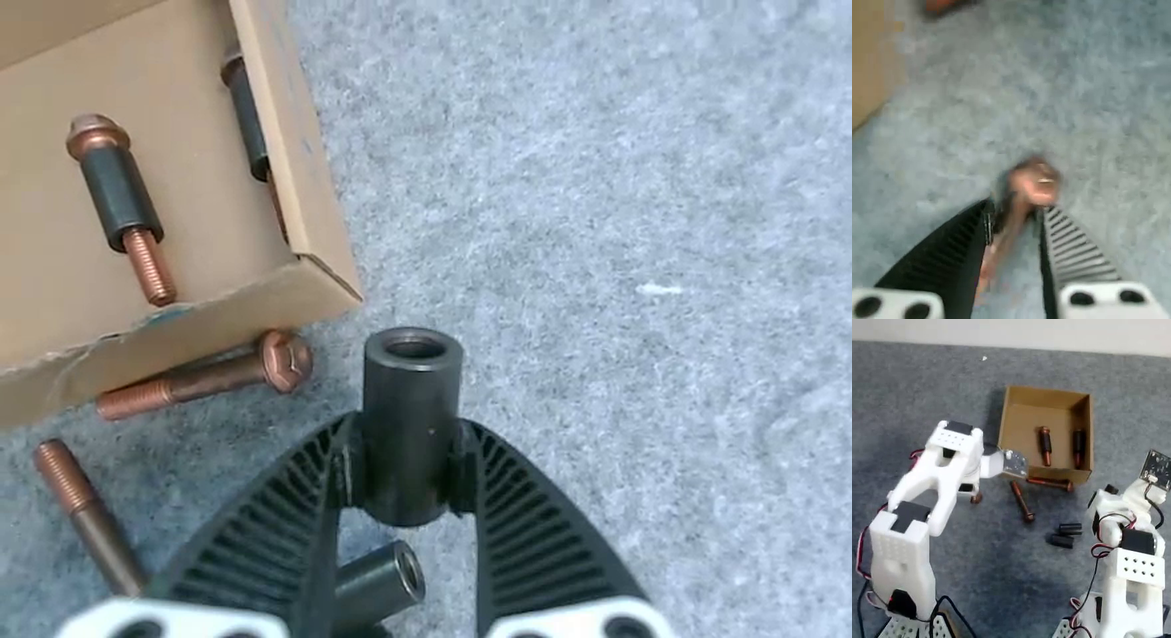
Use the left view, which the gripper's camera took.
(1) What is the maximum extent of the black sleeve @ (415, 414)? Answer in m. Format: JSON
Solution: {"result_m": 0.040}
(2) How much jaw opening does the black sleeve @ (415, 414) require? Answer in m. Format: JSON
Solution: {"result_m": 0.018}
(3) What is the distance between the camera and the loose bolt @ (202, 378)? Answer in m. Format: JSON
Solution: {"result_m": 0.196}
